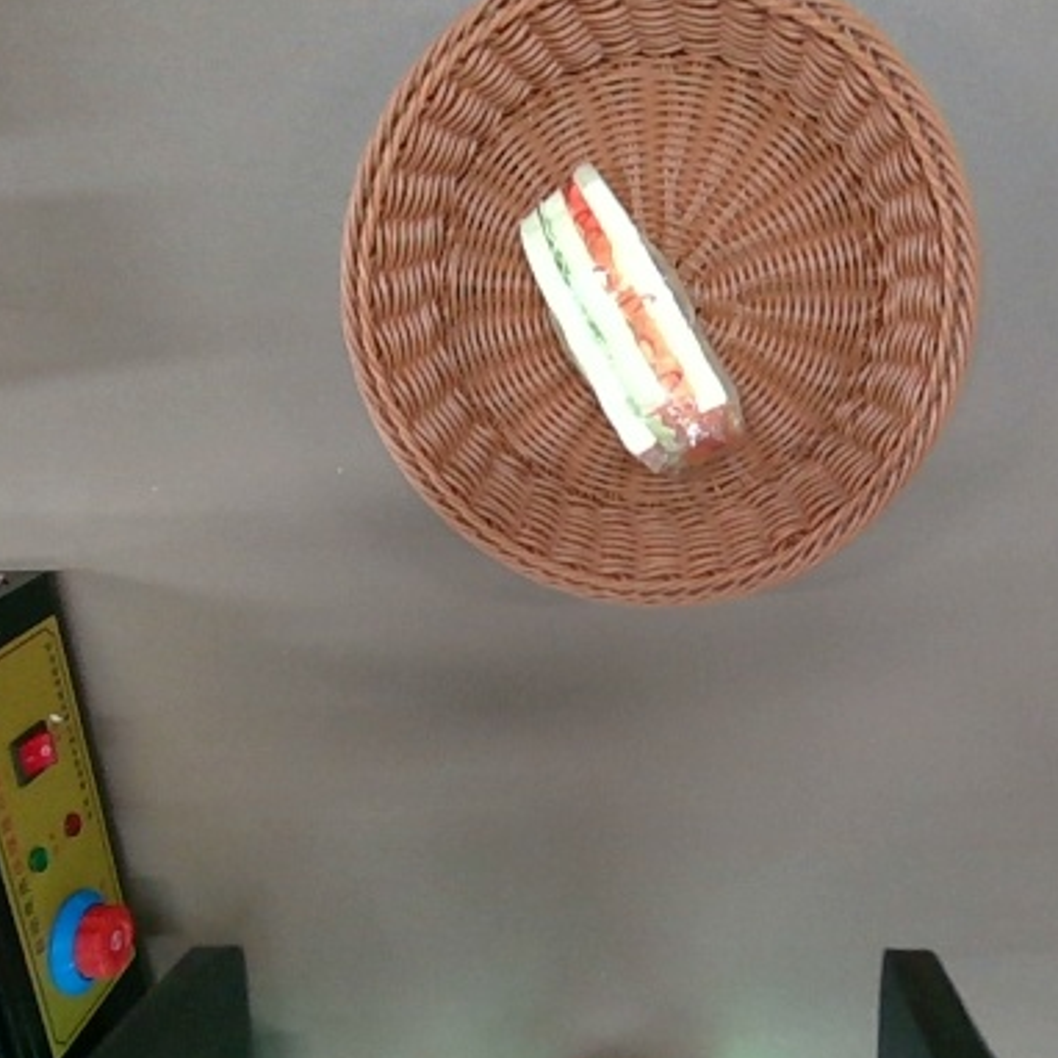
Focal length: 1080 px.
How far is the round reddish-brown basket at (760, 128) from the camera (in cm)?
49.4
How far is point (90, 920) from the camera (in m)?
0.621
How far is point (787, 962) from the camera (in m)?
0.686
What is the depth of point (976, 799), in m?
0.642
